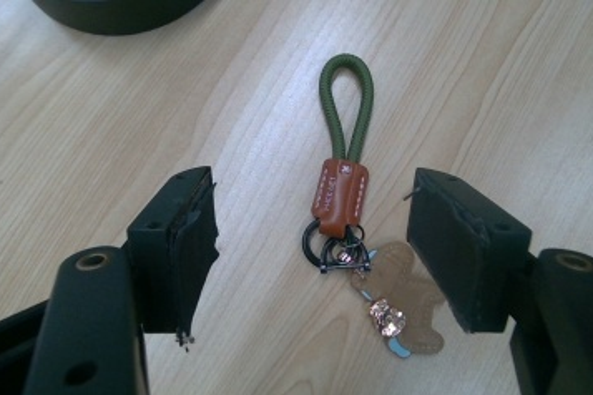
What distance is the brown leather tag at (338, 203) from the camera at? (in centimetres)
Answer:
18.8
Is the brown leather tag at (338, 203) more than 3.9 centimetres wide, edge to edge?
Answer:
no
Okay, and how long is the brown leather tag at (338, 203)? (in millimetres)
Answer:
40
